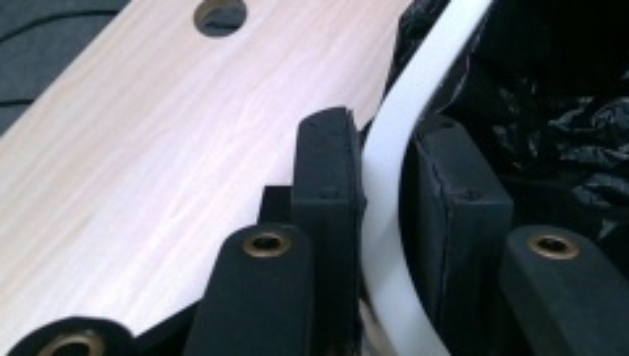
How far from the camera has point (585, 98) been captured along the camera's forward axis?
0.181 m

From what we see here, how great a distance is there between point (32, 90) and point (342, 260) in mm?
1367

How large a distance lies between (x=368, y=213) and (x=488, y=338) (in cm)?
2.6

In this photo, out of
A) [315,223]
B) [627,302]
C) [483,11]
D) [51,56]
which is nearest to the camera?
[627,302]

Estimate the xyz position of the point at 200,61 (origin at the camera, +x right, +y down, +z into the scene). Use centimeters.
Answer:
(-10.0, -10.3, 49.6)

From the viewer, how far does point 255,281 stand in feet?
0.221

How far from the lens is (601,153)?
170 mm

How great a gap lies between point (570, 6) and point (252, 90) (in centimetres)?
33.8

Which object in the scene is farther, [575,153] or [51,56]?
[51,56]

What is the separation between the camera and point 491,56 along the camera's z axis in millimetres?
158

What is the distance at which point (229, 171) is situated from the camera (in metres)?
0.454

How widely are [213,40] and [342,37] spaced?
115 mm

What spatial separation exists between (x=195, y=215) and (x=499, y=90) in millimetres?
321

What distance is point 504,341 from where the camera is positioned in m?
0.077

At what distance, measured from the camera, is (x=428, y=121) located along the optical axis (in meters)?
0.109

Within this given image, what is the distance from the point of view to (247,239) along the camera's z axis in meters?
0.076

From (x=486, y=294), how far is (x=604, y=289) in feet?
0.067

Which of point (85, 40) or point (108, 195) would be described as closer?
point (108, 195)

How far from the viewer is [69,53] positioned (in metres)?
1.304

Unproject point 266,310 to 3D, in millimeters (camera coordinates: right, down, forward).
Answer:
(-5, 14, 63)

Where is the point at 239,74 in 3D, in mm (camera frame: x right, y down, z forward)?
(-64, -90, 488)

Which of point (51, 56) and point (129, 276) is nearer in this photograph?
point (129, 276)

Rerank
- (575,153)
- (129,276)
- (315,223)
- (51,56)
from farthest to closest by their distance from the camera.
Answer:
(51,56)
(129,276)
(575,153)
(315,223)
